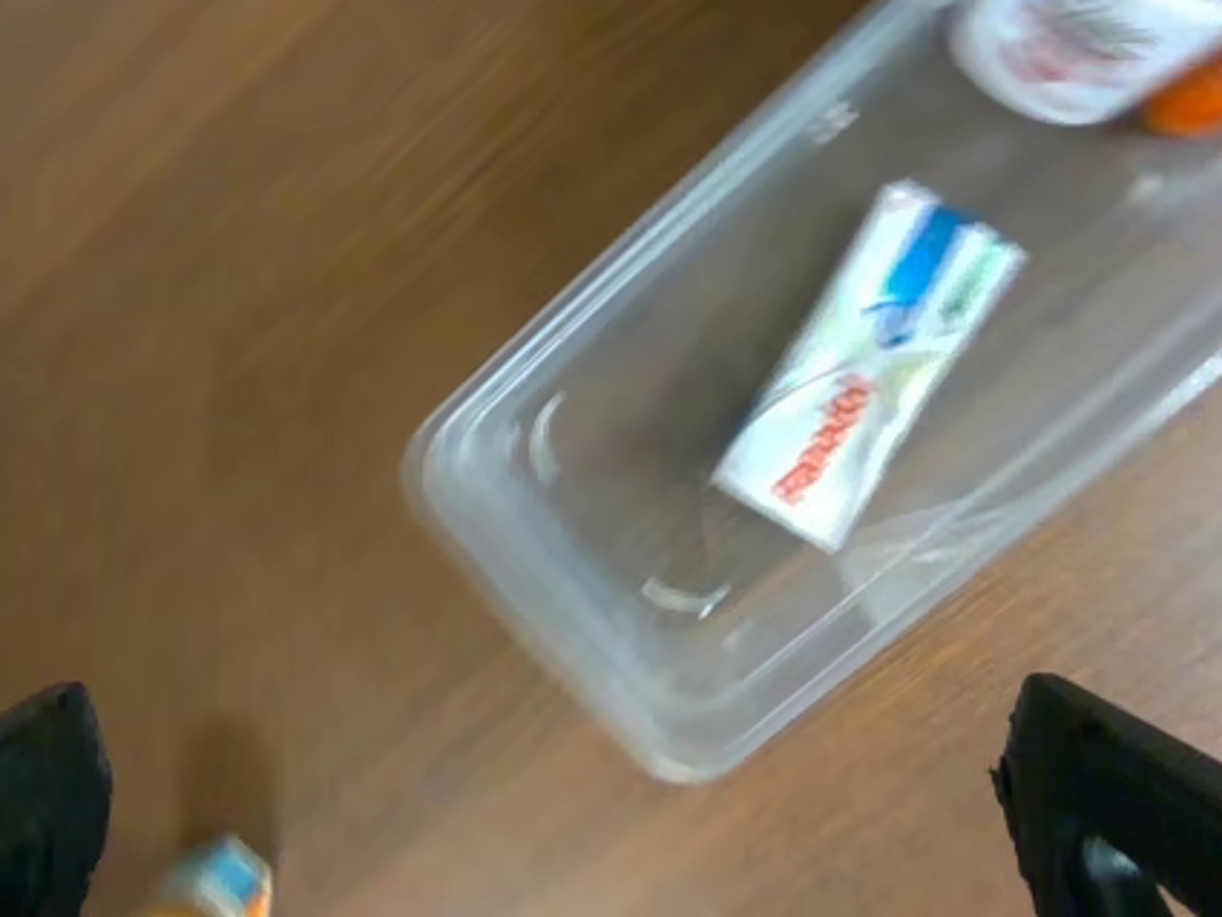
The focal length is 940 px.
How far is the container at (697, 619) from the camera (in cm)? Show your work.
True span: about 18.6 cm
Edges: (791, 84), (1101, 469)
Span in the image = sqrt((1101 - 791)^2 + (469 - 84)^2) = 494 px
Distance from the camera = focal length * true span / span in the image = 940 * 18.6 / 494 = 35.4 cm
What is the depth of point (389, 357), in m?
0.371
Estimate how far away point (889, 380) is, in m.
0.320
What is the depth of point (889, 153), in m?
0.350
